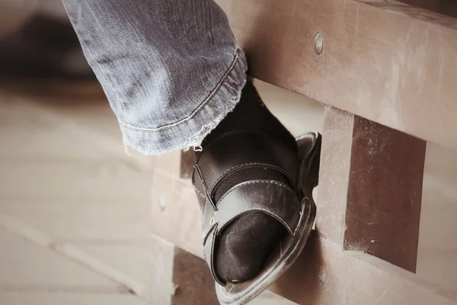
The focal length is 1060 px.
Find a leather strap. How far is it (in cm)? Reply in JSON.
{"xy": [247, 203], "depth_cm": 108.8}
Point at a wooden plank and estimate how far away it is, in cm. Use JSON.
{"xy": [371, 187], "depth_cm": 105.9}
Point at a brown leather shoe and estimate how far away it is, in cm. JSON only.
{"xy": [258, 200], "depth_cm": 108.5}
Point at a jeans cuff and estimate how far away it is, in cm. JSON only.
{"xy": [196, 120], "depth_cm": 105.4}
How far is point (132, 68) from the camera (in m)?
1.03
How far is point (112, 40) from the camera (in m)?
1.03
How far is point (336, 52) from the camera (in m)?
1.02
